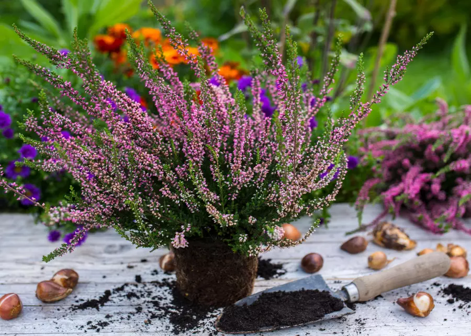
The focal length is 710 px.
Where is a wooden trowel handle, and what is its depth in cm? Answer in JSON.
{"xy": [402, 275], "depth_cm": 75.1}
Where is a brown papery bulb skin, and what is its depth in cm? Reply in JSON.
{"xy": [392, 237], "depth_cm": 85.7}
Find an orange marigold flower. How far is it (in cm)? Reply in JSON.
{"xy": [148, 35], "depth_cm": 121.2}
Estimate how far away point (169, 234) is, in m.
0.677
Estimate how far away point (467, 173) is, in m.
0.925
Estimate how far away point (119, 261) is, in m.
0.839
